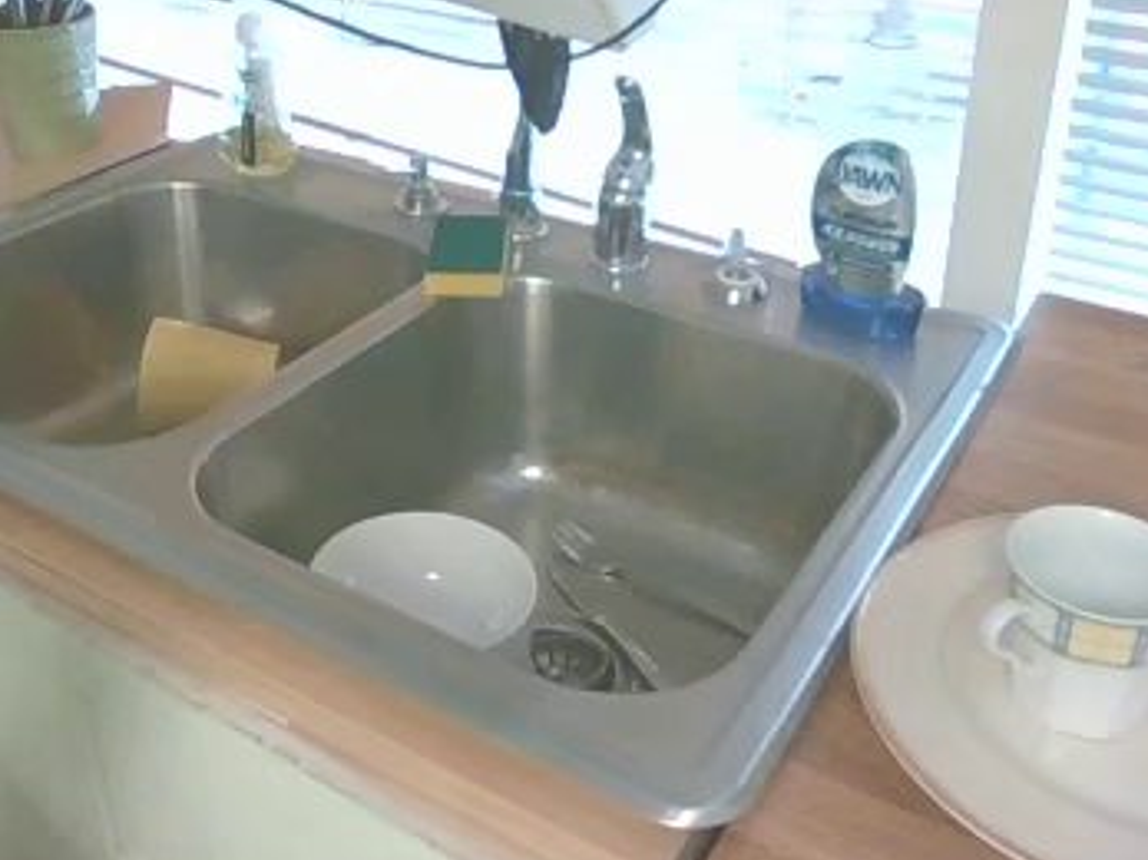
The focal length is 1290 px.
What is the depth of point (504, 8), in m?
0.887
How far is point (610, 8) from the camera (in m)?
0.806
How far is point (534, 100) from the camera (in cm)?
93.2
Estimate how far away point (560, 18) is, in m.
0.850
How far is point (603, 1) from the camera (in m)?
0.804
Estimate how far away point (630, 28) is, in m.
0.820
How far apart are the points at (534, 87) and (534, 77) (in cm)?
0.9
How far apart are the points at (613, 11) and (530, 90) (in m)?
0.135
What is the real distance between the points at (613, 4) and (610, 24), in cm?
1.4
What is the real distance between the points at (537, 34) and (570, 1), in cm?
5.9
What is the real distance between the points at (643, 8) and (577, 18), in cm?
4.4
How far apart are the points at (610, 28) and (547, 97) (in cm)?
11.4
